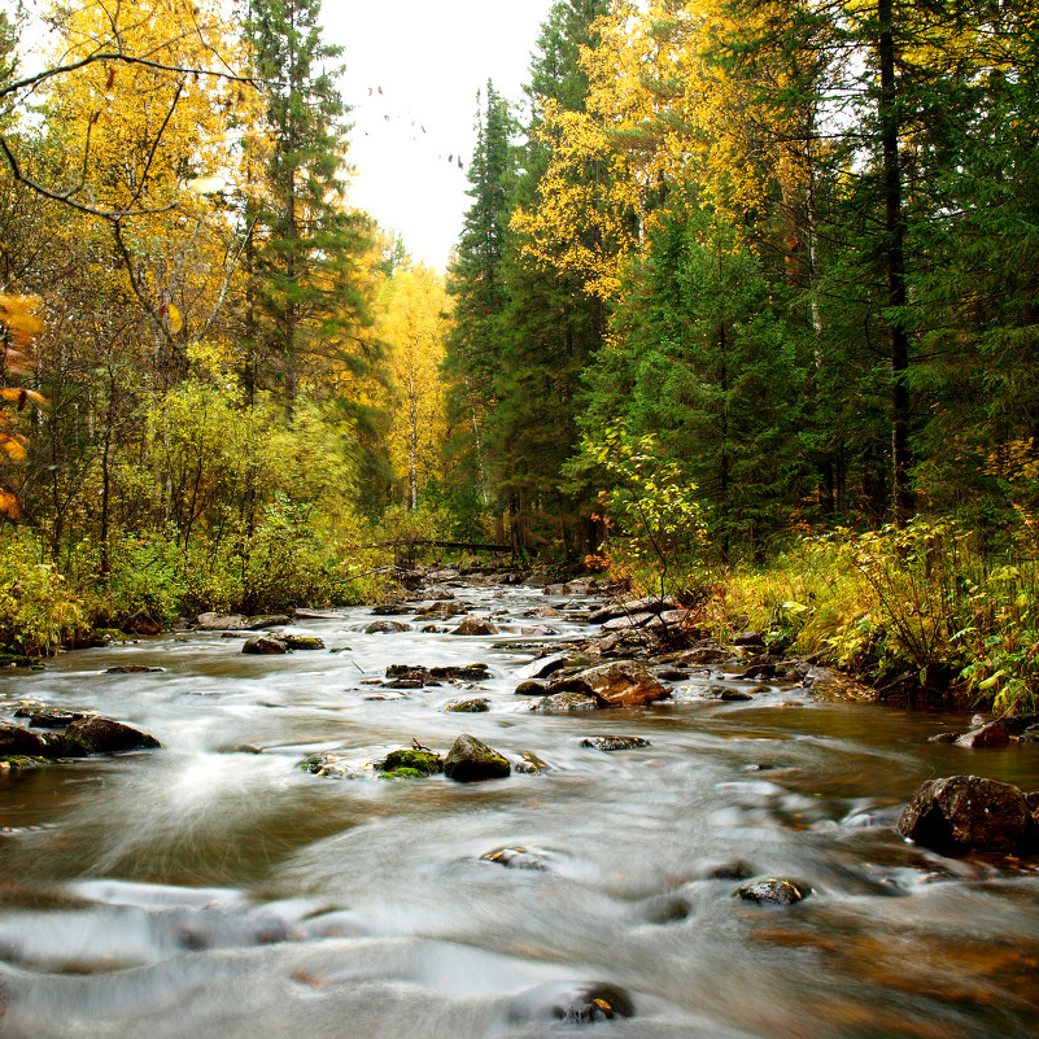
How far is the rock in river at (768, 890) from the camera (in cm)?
365.4
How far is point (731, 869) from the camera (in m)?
3.939
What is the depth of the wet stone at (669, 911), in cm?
364.8
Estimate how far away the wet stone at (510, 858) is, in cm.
412.5
